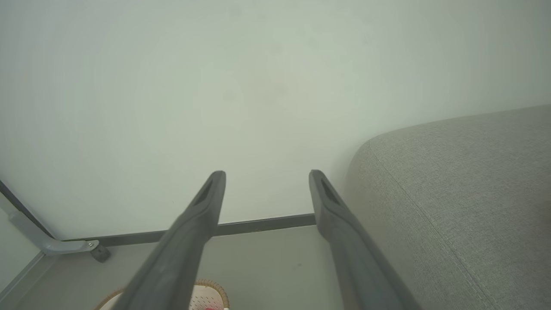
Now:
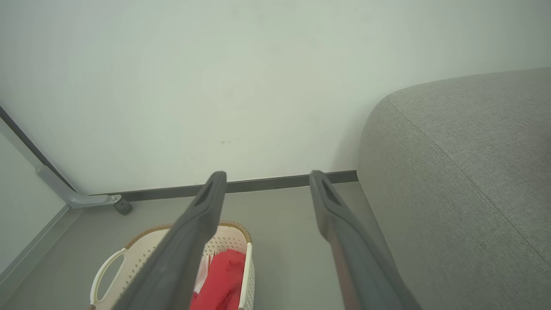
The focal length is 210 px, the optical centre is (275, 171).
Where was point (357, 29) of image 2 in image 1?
[332, 77]
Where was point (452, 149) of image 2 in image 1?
[434, 213]
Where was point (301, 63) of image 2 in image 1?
[279, 110]
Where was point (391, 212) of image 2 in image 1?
hidden
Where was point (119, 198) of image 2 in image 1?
[97, 244]
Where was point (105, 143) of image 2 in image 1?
[81, 188]
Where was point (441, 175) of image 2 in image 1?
[425, 243]
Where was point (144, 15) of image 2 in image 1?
[119, 67]
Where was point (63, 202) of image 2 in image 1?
[38, 249]
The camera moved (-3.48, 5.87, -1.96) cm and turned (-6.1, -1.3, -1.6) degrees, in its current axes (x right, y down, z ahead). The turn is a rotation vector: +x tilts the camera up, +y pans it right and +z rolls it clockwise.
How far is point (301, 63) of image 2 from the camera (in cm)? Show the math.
Match in image 1: (279, 110)
Lens distortion: small
Without the rotation = (279, 110) rotated by (6.1, 1.3, 1.6) degrees = (286, 85)
Shift in y = 85 − 63 = 22 px
Pixels from centre = 85 − 171 = -86 px
Depth = (focal length × move down − pixels from centre × move ahead) / shift = (210 × 5.87 − (-86) × (-1.96)) / 22 = (1232.7 − 168.56) / 22 = 1064.14 / 22 = 48.4 cm
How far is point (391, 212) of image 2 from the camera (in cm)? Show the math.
Match in image 1: hidden, so can't triangulate
Depth ≈ 36.9 cm
